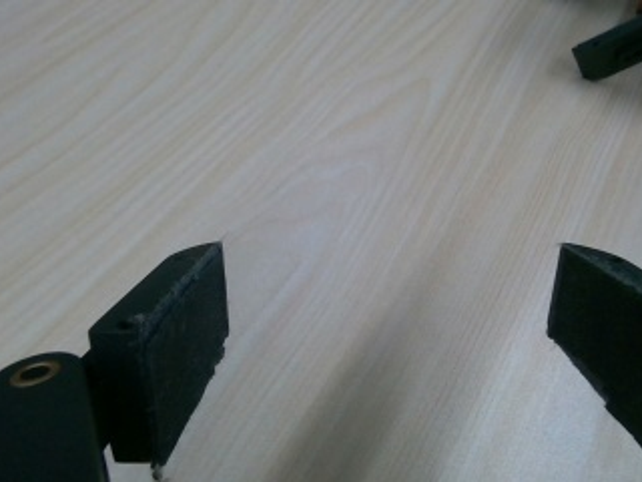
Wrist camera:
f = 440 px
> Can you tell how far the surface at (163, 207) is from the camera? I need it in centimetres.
19.1
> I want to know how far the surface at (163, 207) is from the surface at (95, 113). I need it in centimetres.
6.9
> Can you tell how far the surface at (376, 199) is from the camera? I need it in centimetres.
19.4
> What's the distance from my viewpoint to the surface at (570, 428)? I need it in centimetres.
14.6
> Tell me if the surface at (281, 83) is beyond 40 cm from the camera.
no
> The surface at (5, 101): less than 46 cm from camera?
yes
